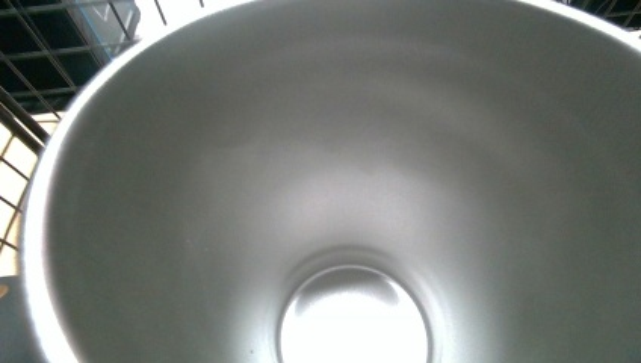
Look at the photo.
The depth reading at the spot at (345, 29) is seven centimetres.
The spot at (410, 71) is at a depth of eight centimetres.
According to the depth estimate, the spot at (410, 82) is eight centimetres from the camera.
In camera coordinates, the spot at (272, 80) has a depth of eight centimetres.
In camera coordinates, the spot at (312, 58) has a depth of eight centimetres.
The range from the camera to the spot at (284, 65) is eight centimetres.
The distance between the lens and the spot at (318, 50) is eight centimetres.
